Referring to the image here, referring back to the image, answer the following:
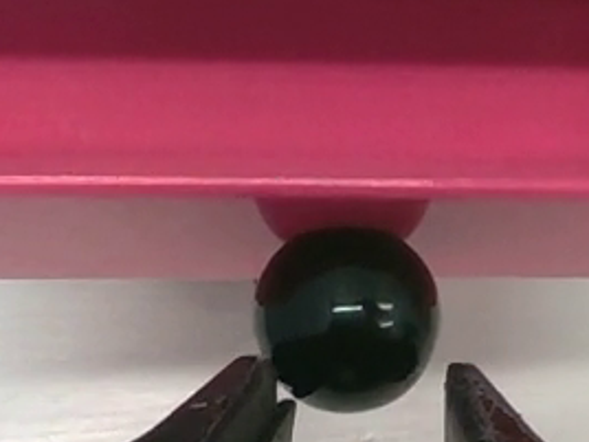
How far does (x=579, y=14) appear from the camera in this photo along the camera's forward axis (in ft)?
0.58

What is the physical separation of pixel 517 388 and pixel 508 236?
15.9 centimetres

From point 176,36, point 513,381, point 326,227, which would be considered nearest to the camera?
point 326,227

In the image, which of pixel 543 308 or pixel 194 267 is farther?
pixel 543 308

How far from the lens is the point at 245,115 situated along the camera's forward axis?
0.17m

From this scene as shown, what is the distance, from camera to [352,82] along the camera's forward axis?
17.3 cm

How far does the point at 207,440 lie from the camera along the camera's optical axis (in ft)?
0.34

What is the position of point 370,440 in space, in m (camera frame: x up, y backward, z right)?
(-0.069, -0.297, 0.024)

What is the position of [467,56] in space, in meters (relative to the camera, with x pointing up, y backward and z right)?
(0.030, -0.175, 0.032)

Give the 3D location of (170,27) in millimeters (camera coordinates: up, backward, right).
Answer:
(34, -175, -22)

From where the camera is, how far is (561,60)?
17.5cm

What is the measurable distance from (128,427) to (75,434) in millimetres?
16

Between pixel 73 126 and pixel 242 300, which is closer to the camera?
pixel 73 126

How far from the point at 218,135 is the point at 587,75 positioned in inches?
2.71

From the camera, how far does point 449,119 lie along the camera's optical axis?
171 millimetres

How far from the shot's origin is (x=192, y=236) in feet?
0.53

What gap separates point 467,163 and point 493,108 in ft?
0.04

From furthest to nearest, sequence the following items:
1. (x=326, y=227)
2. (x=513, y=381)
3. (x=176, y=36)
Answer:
(x=513, y=381)
(x=176, y=36)
(x=326, y=227)

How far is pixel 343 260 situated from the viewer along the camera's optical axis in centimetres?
14.5

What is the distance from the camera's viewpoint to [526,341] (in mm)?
308

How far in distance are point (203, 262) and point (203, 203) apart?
0.03 m

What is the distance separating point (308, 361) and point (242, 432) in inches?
1.35
